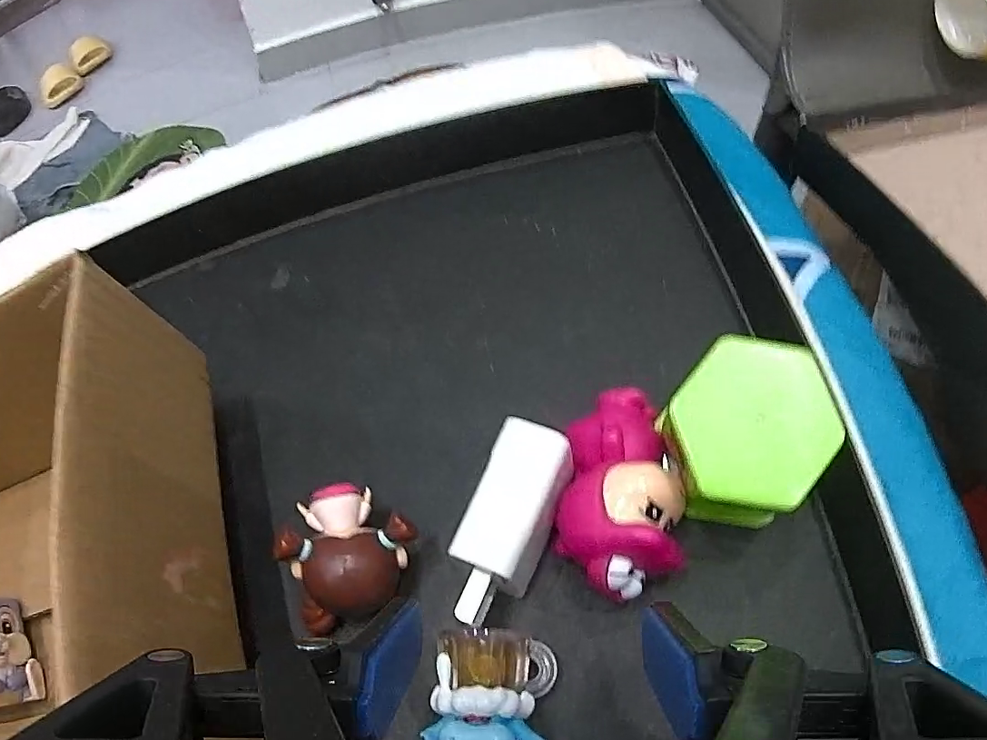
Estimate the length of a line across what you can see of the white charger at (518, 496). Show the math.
Actual span ≈ 6.6 cm
Edge pixels: (463, 624), (549, 427)
Apparent span = sqrt((549 - 463)^2 + (624 - 427)^2) = 215 px
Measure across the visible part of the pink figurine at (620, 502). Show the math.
Actual span ≈ 7.0 cm
Edge pixels: (616, 600), (625, 388)
Apparent span = sqrt((625 - 616)^2 + (600 - 388)^2) = 212 px
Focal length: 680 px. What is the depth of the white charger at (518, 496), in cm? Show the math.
Depth = focal length * actual span / apparent span = 680 * 6.6 / 215 = 20.9 cm
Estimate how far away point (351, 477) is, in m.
0.248
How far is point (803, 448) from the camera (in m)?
0.183
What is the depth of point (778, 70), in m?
0.403
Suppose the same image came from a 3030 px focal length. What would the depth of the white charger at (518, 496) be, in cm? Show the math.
Depth = focal length * actual span / apparent span = 3030 * 6.6 / 215 = 93.0 cm
